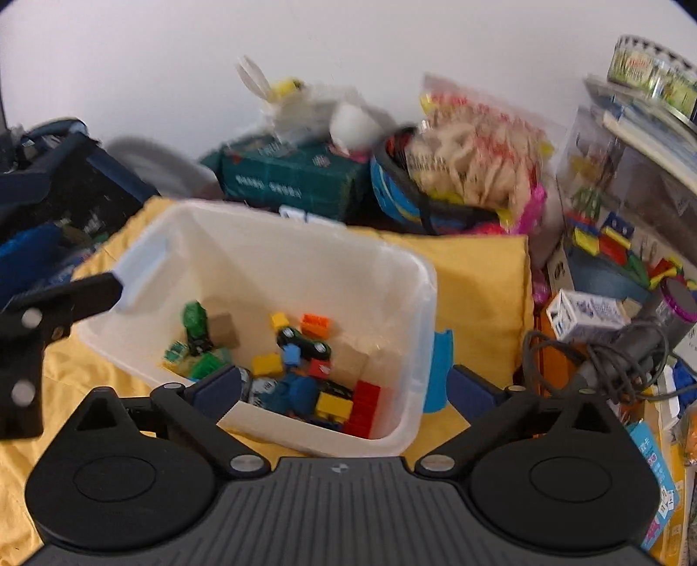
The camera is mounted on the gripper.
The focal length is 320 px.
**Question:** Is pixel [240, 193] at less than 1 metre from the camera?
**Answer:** yes

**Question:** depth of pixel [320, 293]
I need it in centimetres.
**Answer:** 33.6 centimetres

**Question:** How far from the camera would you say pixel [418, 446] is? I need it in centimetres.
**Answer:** 29.2 centimetres

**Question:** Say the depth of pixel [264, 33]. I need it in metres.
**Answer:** 0.497 metres

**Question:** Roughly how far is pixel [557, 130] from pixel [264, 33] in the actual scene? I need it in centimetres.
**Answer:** 60.6 centimetres

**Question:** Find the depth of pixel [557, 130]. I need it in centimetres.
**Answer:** 44.4 centimetres

